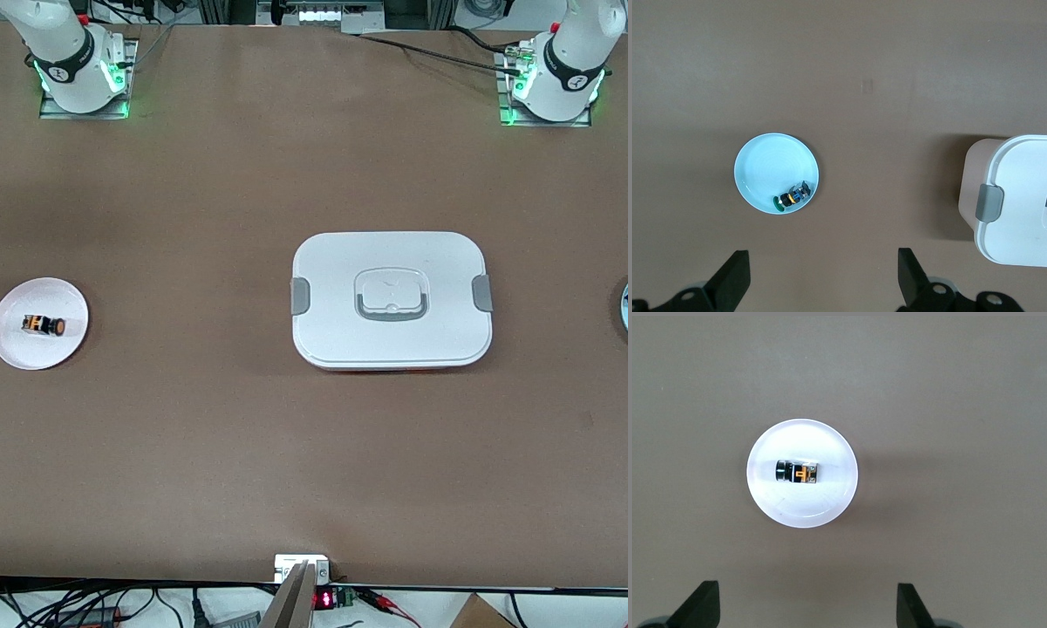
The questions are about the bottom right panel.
**Tell me the along-axis distance from the gripper's tips to the plate @ (806, 511).**
14.7 inches

**Determine if the plate @ (806, 511) is positioned left of the end effector.**
yes

